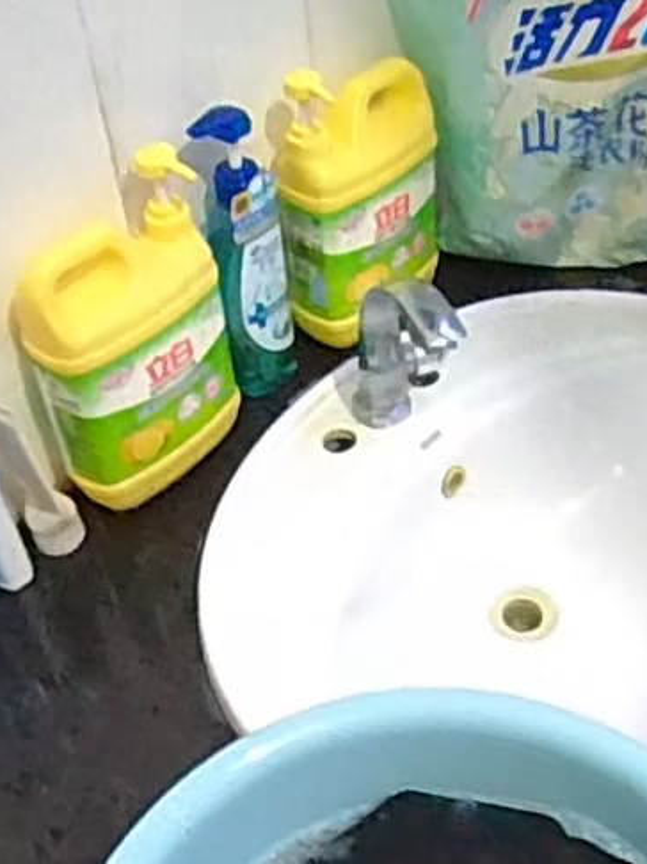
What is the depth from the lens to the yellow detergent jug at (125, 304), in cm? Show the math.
Edge pixels: (134, 156), (203, 459)
True span parallel to the image plane: about 22.3 cm
Apparent span = sqrt((203 - 134)^2 + (459 - 156)^2) = 311 px
Focal length: about 1100 px
Depth = focal length * true span / apparent span = 1100 * 22.3 / 311 = 78.9 cm
